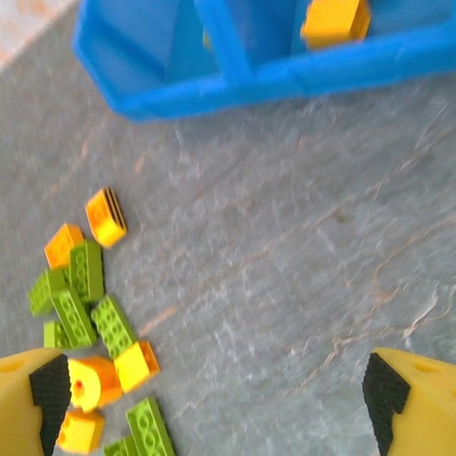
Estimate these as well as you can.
Zoomed in at the top of this image and scrolling down, which of the single orange brick at column 107, row 216 or the loose bricks comes into view first? Format: JSON Answer: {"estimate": "the single orange brick"}
Suppose the image is rotated 180 degrees. Which of the loose bricks or the single orange brick at column 107, row 216 would end up nearer the bottom edge? Format: JSON Answer: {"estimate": "the single orange brick"}
